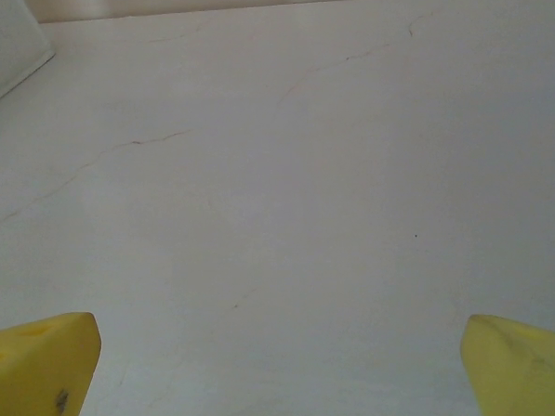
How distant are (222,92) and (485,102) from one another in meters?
0.198

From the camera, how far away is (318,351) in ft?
0.533

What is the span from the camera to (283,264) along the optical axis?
192 millimetres

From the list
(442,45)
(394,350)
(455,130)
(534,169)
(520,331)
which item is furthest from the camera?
(442,45)

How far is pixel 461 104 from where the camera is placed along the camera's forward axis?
25.0 cm

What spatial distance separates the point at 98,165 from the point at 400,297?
0.739 ft

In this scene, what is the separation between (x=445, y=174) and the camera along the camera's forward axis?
214 mm

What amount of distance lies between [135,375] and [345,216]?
0.433 feet

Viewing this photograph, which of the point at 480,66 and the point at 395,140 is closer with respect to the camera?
the point at 395,140

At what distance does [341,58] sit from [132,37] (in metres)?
0.243

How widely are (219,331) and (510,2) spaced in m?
0.374

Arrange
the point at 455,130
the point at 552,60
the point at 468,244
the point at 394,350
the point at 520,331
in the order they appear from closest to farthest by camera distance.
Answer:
the point at 520,331 → the point at 394,350 → the point at 468,244 → the point at 455,130 → the point at 552,60

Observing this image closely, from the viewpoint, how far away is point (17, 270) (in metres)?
0.217

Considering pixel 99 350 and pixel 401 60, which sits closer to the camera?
pixel 99 350

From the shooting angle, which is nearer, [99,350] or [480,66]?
[99,350]

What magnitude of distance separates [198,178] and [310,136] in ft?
0.269

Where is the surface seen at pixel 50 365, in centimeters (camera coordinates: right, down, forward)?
(-4.8, 3.3, 7.7)

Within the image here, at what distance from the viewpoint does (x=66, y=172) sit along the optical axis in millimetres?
269

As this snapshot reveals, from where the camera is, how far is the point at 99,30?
428 mm

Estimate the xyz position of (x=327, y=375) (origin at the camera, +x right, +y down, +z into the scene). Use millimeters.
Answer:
(21, 71, 156)

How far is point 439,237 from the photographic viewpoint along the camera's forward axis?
0.619ft

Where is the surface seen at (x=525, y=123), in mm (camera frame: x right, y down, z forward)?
(158, -53, 230)

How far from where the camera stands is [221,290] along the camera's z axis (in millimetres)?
188
